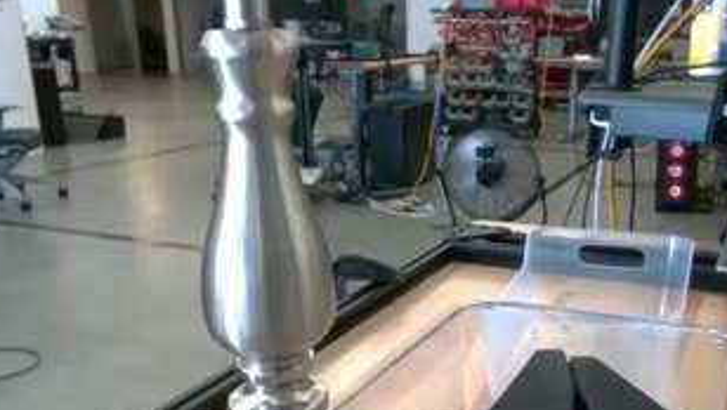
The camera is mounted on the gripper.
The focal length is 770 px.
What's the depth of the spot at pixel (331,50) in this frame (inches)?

roughly 172.7 inches

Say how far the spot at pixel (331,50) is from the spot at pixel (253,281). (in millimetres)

roughly 4141 millimetres

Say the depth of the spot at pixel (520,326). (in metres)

roughly 0.502 metres

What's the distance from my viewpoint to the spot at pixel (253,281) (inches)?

roughly 13.5 inches

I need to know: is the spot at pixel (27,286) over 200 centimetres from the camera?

yes

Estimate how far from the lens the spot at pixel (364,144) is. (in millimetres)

roughly 3992 millimetres

